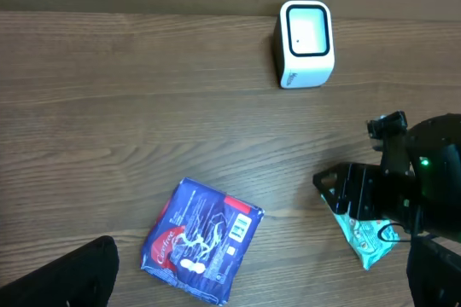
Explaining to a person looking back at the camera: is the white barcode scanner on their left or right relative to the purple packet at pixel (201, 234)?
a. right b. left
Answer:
b. left
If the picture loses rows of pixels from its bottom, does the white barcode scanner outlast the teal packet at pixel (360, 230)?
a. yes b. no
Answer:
a. yes
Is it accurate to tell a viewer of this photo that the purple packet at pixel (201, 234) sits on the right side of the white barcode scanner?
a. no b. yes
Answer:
a. no
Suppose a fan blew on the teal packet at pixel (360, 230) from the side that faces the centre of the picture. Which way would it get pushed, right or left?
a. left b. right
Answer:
b. right
